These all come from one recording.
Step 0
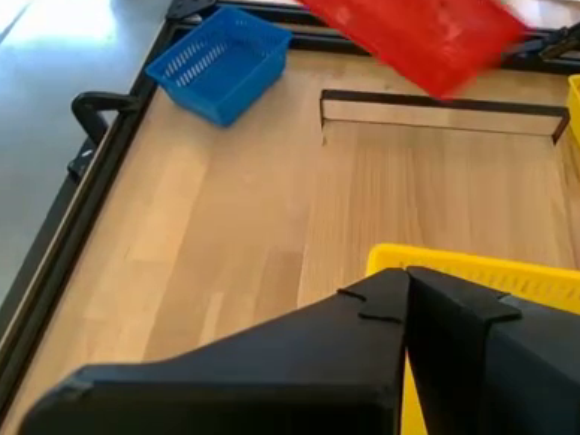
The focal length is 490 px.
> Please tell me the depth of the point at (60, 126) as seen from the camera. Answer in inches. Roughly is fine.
about 72 inches
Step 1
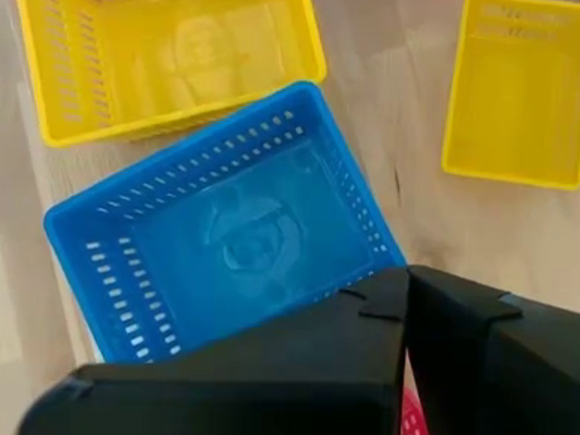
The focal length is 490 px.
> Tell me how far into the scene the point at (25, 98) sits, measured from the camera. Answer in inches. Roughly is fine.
about 20 inches
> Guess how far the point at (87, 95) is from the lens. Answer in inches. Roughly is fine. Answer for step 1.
about 12 inches
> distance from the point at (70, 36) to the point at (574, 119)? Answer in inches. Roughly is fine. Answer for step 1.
about 15 inches
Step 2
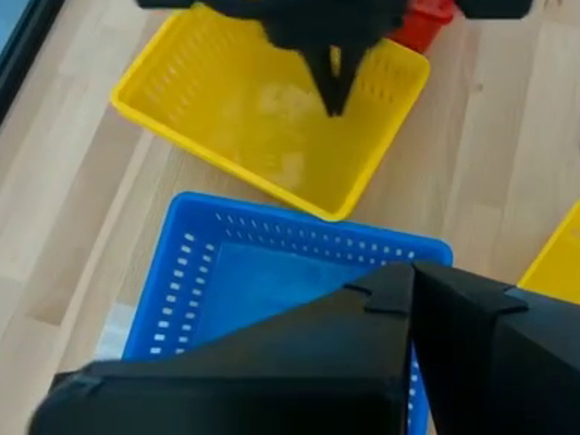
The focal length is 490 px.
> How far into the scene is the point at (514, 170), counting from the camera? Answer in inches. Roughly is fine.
about 18 inches
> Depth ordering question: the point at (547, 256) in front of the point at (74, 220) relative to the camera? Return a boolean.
true
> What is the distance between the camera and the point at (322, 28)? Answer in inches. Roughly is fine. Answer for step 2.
about 9 inches
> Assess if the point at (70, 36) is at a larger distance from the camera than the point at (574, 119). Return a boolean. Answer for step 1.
false
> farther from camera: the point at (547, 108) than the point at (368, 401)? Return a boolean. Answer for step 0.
true
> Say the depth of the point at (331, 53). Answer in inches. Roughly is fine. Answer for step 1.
about 18 inches
